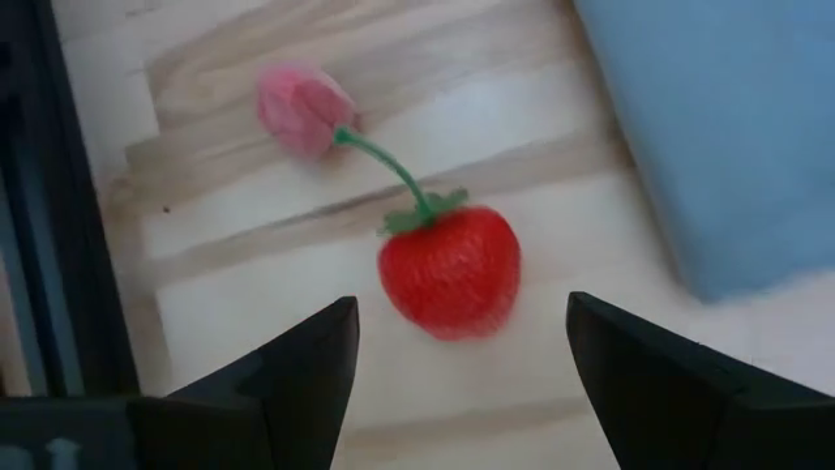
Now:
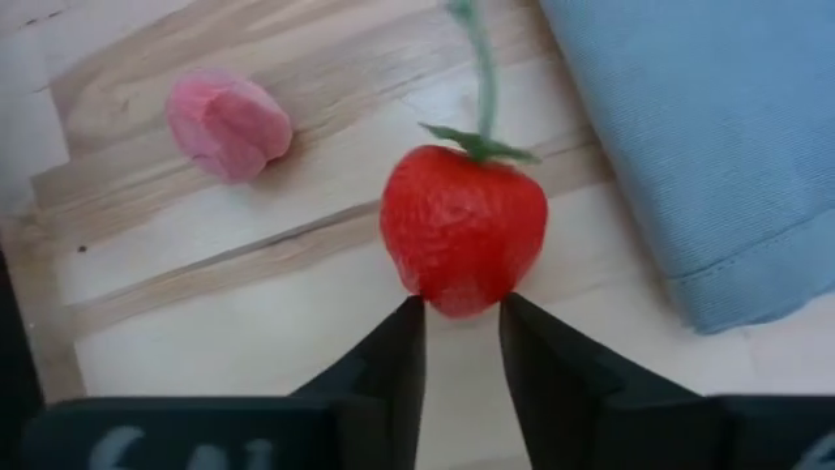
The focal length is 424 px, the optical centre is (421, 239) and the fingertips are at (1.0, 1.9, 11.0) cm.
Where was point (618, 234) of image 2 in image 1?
[635, 217]
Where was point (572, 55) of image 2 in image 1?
[603, 59]
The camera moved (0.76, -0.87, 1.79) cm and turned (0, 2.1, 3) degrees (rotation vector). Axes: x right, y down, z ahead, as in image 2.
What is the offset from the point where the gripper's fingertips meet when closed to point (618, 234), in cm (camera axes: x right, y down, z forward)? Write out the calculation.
Same point in image 1: (635, 217)
Lens distortion: small
Without the rotation = (635, 217) rotated by (0, -2.1, -3) degrees = (614, 207)
Disparity in y = 207 - 234 = -27 px
Pixels from centre = 207 - 239 = -32 px
Depth = (focal length * move down - pixels from centre * move ahead) / disparity = (424 * (-0.87) - (-32) * 1.79) / (-27) = (-368.88 - (-57.28)) / (-27) = -311.6 / (-27) = 11.5 cm
Right of the camera = (x - centre x) * depth / focal length = (618 - 421) * 11.5 / 424 = 5.3 cm
Down from the camera = (y - centre y) * depth / focal length = (234 - 239) * 11.5 / 424 = -0.1 cm
From the fingertips = (right, down, depth) - fingertips = (5.3, -0.1, 11.5) - (1.0, 1.9, 11.0) = (4.3, -2.0, 0.5) cm
Between the fingers? maybe
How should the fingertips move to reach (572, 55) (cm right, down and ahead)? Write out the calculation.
Same point in image 1: (603, 59)
Lens distortion: small
Without the rotation = (603, 59) rotated by (0, -2.1, -3) degrees = (575, 53)
Disparity in x = 575 - 572 = 3 px, too small to triangulate
Depth by eye ~ 10.7 cm
Right of the camera = (x - centre x) * depth / focal length = (572 - 421) * 10.7 / 424 = 3.8 cm
Down from the camera = (y - centre y) * depth / focal length = (55 - 239) * 10.7 / 424 = -4.6 cm
From the fingertips = (right, down, depth) - fingertips = (3.8, -4.6, 10.7) - (1.0, 1.9, 11.0) = (2.8, -6.5, -0.3) cm
Between the fingers? no
